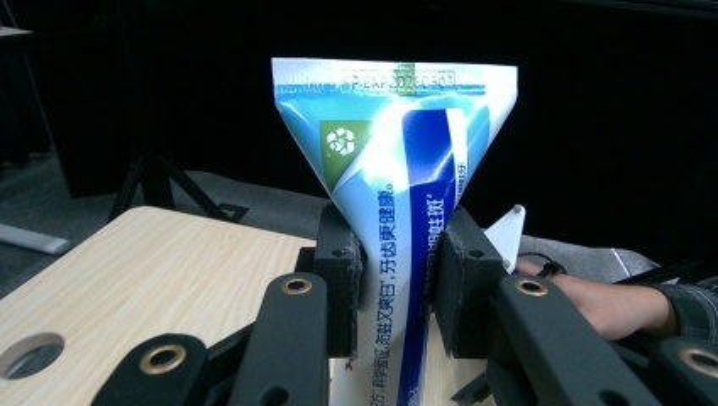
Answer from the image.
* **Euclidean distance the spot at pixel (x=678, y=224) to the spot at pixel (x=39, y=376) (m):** 1.709
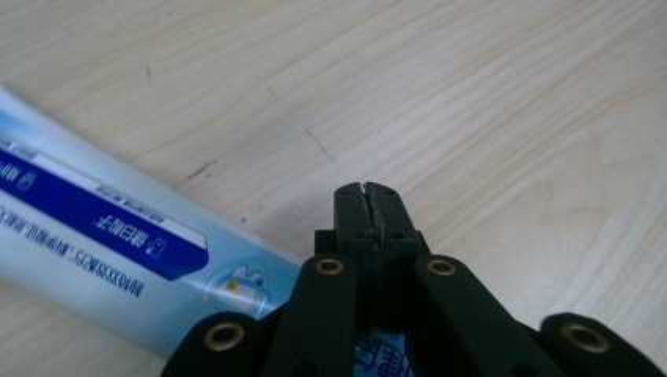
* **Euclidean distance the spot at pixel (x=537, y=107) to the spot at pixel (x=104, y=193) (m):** 0.179
